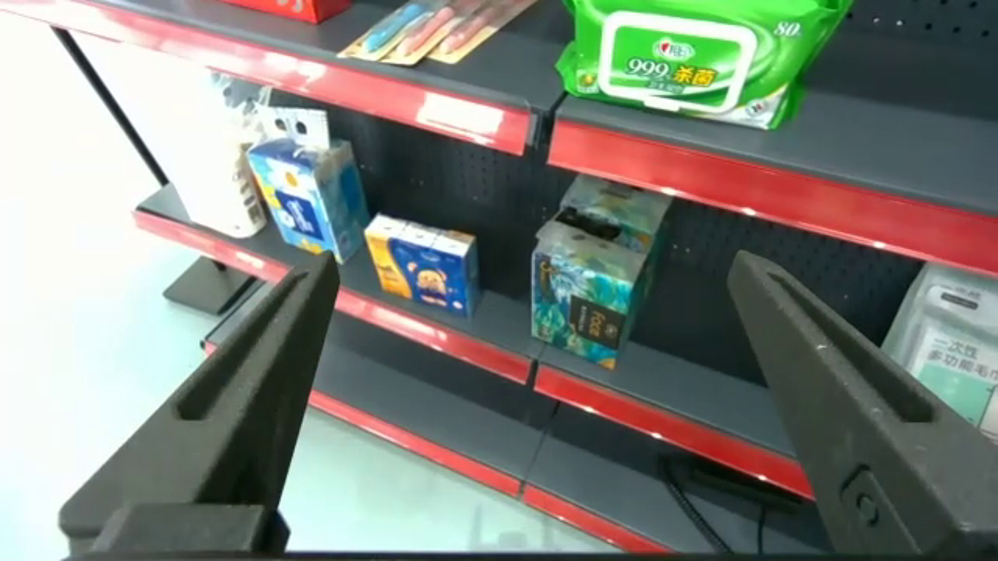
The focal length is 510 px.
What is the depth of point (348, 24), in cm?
56.7
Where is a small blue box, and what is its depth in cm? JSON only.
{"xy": [306, 176], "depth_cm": 74.2}
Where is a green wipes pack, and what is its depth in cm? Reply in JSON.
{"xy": [705, 59], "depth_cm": 39.0}
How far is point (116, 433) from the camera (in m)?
1.223
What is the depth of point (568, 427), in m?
1.035
